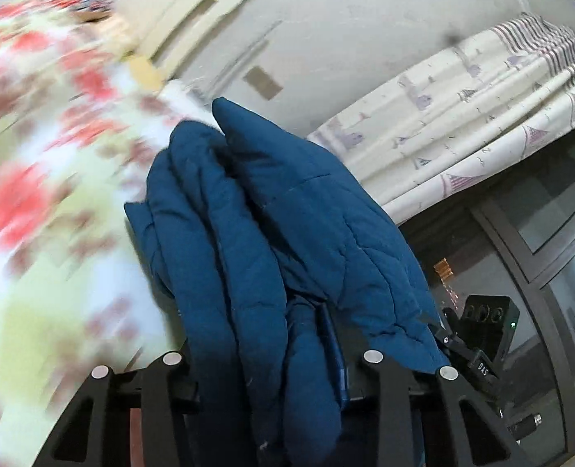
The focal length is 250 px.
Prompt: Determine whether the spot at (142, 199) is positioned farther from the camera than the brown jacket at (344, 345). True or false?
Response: Not in view

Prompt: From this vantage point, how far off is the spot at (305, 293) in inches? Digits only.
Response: 4.3

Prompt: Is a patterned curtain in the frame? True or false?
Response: True

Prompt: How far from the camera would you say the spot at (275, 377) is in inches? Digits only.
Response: 3.1

